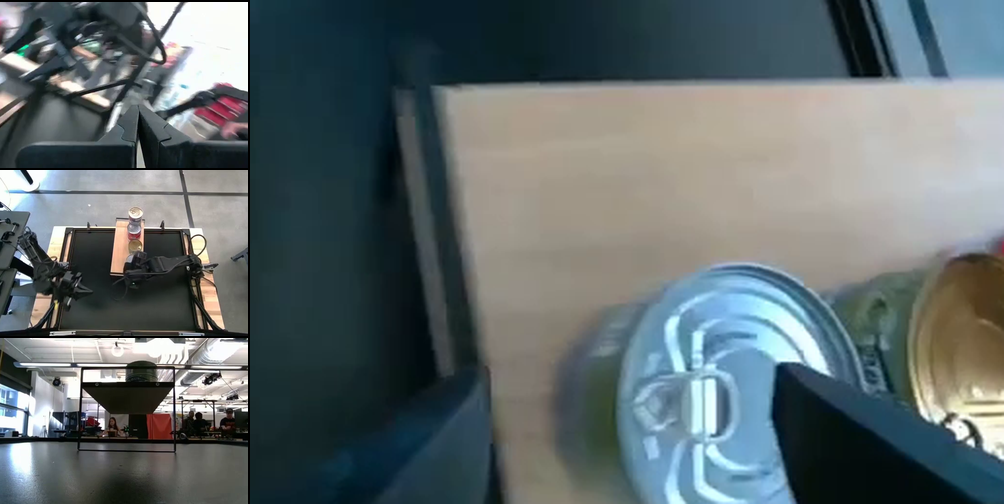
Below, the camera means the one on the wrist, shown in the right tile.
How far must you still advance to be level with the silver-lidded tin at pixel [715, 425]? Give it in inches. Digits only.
3.4
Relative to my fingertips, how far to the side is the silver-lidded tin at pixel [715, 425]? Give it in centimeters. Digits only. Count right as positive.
3.4
